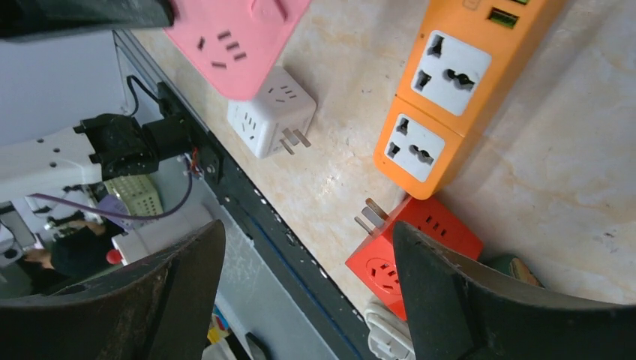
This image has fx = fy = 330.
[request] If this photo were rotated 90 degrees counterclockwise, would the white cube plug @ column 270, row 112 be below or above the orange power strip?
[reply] below
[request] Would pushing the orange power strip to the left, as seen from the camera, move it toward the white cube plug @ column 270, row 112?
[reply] yes
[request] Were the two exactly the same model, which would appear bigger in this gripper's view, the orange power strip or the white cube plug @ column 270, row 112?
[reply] the orange power strip
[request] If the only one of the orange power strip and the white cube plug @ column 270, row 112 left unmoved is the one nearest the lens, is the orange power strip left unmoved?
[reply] yes
